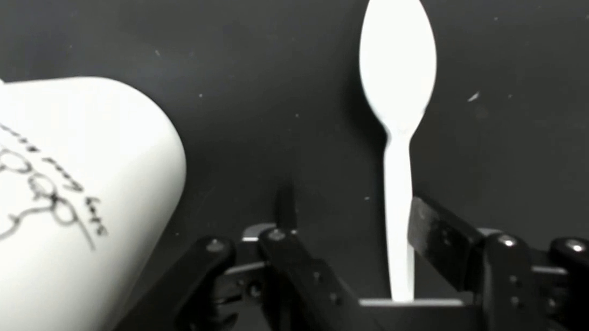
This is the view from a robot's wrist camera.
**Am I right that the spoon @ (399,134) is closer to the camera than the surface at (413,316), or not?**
no

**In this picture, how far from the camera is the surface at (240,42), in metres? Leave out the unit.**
0.148

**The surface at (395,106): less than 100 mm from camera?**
no

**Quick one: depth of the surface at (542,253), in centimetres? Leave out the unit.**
12.0

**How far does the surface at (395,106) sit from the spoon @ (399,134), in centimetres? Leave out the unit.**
1.2

